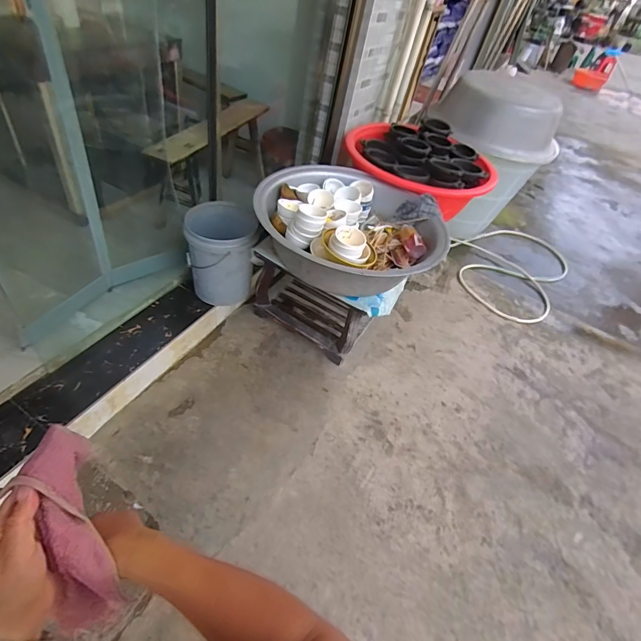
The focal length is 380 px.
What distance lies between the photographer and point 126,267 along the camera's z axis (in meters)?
1.58

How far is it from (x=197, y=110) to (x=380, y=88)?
1.08 metres

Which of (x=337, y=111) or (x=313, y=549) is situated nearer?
(x=313, y=549)

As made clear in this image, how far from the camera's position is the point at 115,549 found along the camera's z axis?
1.232 feet

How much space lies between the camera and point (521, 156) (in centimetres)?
236.3

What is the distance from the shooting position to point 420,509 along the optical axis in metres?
1.47

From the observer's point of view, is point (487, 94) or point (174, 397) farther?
point (487, 94)

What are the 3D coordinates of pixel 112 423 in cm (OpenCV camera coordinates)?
(-81.8, 40.1, 141.5)

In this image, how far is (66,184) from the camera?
5.426 ft

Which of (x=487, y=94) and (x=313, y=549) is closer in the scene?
(x=313, y=549)

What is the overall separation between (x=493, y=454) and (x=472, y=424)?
146 millimetres

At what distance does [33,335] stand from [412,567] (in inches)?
62.40

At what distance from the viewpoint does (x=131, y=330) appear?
1.53m

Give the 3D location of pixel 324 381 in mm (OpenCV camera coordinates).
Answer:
(9, 284, 1778)

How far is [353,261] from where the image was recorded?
53.79 inches

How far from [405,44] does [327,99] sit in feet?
1.79

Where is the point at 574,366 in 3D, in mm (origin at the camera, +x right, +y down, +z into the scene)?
(1376, 252, 2177)

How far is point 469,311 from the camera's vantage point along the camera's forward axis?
2.34 m

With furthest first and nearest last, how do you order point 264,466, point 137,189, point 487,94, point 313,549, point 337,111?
point 487,94
point 337,111
point 137,189
point 264,466
point 313,549

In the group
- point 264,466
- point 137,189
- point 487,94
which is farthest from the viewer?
point 487,94

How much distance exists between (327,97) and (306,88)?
12.2 centimetres

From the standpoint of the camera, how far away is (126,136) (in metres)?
1.62

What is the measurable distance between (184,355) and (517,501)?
153.1 centimetres
